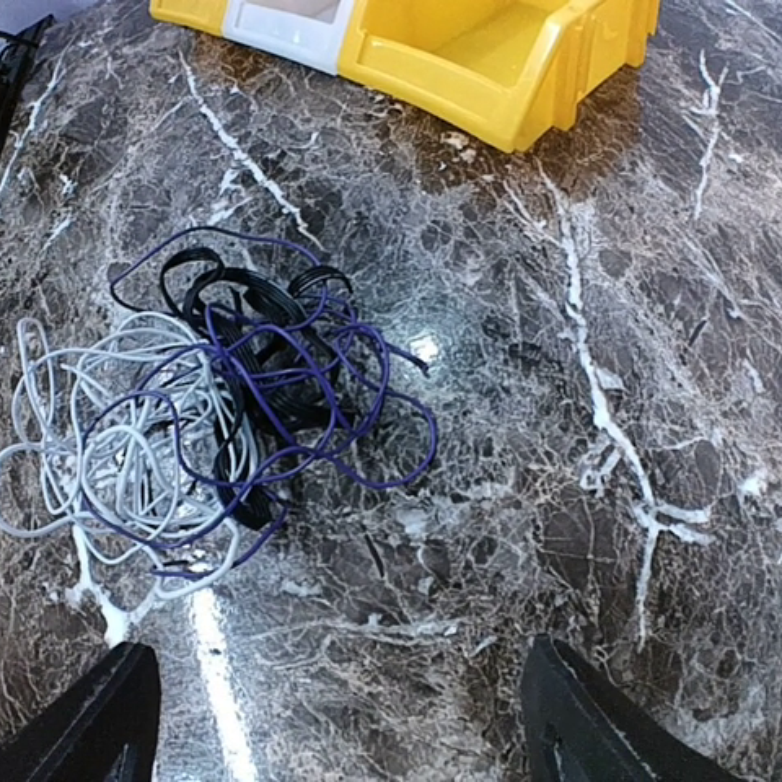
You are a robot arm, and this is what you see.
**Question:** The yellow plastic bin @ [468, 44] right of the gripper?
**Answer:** Yes.

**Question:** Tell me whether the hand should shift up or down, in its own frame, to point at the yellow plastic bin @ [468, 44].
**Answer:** Up.

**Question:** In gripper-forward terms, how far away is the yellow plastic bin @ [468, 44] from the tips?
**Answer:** 31.1 cm.

